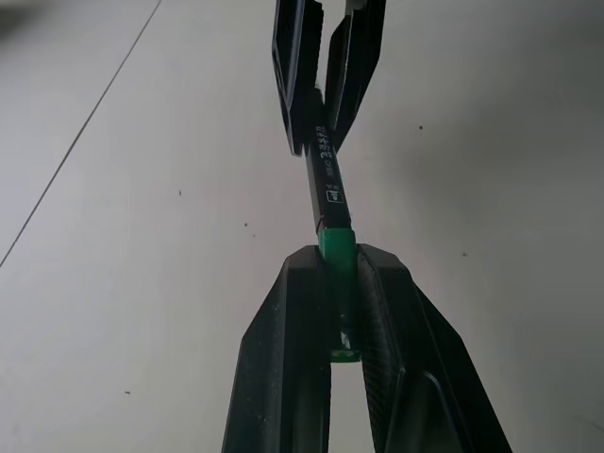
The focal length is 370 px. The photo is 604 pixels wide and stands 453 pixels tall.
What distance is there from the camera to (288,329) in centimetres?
6.3

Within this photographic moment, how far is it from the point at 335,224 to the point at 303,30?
0.071 meters

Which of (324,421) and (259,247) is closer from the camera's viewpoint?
(324,421)

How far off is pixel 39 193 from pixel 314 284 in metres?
0.209

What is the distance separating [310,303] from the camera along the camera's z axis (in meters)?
0.067

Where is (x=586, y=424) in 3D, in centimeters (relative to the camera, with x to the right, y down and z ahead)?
(8.2, 5.7, 10.7)

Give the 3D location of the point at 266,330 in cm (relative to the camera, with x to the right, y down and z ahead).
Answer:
(-0.6, 1.9, 6.7)

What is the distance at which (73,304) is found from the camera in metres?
0.165

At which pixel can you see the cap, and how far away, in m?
(338, 247), 0.092 m

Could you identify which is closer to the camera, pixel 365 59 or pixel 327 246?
pixel 327 246

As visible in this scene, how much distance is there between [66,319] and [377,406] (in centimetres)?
14.7

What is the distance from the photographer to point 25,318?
166 mm

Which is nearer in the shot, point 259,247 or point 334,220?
point 334,220

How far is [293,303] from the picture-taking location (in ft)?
0.222

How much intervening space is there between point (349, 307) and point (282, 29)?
0.324 ft

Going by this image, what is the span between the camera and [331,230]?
0.307 ft

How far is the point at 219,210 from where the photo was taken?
0.178 m

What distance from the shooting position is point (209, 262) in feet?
0.534
